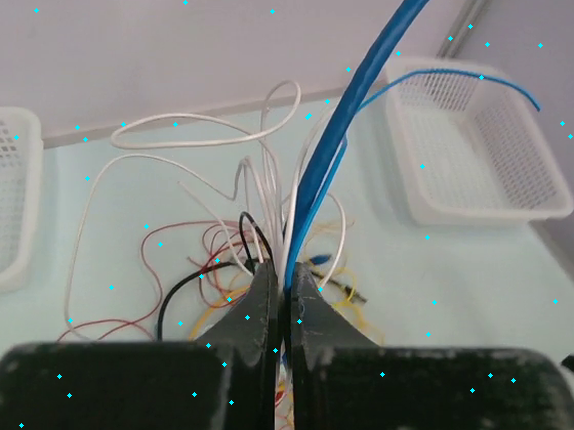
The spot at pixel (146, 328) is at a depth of 20.5 inches.
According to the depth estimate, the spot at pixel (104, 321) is 20.3 inches from the camera.
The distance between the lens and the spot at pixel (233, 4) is 23.4 inches.
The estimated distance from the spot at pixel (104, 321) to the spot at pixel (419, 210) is 18.9 inches.
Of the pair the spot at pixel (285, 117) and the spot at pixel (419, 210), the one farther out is the spot at pixel (285, 117).
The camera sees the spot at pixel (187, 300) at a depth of 21.5 inches.
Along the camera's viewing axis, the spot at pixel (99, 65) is 23.3 inches out.
